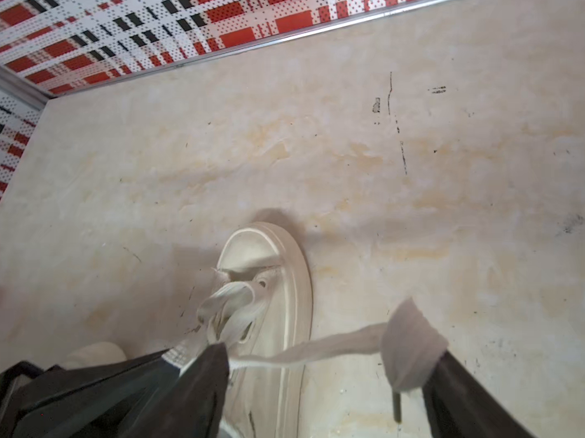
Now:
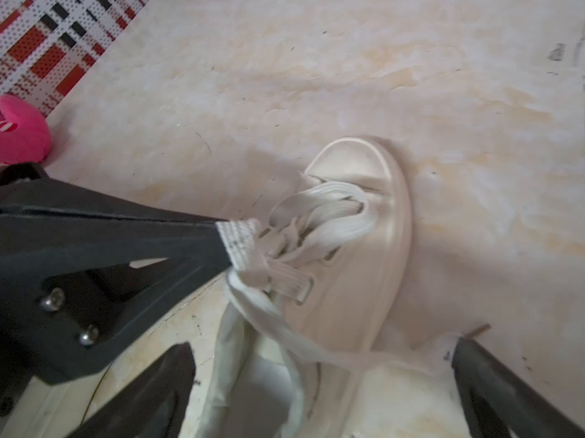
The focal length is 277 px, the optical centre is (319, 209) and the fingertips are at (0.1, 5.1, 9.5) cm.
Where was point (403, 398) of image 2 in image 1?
[331, 404]
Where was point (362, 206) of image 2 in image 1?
[251, 296]
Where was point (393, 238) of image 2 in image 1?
[290, 295]
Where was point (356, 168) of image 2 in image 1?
[252, 253]
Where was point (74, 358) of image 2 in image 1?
out of view
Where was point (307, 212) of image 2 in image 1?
[221, 308]
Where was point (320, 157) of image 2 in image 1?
[225, 250]
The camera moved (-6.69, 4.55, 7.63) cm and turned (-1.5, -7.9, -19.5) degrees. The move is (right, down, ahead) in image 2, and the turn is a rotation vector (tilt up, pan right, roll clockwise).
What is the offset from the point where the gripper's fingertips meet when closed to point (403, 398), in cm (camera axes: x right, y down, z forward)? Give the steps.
Same point in image 1: (331, 404)
Lens distortion: small
Corrected for the turn = (331, 404) rotated by (1.5, 7.9, 19.5) degrees = (305, 393)
Disparity in x = 305 - 403 = -98 px
Pixels from centre = 305 - 319 = -14 px
Depth = (focal length × move right - pixels from centre × move ahead) / disparity = (277 × (-6.69) - (-14) × 7.63) / (-98) = (-1853.13 - (-106.82)) / (-98) = -1746.31 / (-98) = 17.8 cm
Right of the camera ≈ 5.4 cm
Down from the camera ≈ 11.4 cm
From the fingertips = (right, down, depth) - fingertips = (5.4, 11.4, 17.8) - (0.1, 5.1, 9.5) = (5.3, 6.3, 8.3) cm
Between the fingers? no
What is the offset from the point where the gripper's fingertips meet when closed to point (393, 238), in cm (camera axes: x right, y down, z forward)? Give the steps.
Same point in image 1: (290, 295)
Lens distortion: small
Corrected for the turn = (290, 295) rotated by (1.5, 7.9, 19.5) degrees = (302, 278)
Disparity in x = 302 - 393 = -91 px
Pixels from centre = 302 - 319 = -17 px
Depth = (focal length × move right - pixels from centre × move ahead) / disparity = (277 × (-6.69) - (-17) × 7.63) / (-91) = (-1853.13 - (-129.71)) / (-91) = -1723.42 / (-91) = 18.9 cm
Right of the camera = (x - centre x) × depth / focal length = (393 - 319) × 18.9 / 277 = 5.0 cm
Down from the camera = (y - centre y) × depth / focal length = (238 - 209) × 18.9 / 277 = 2.0 cm
From the fingertips = (right, down, depth) - fingertips = (5.0, 2.0, 18.9) - (0.1, 5.1, 9.5) = (4.9, -3.1, 9.4) cm
Between the fingers? no
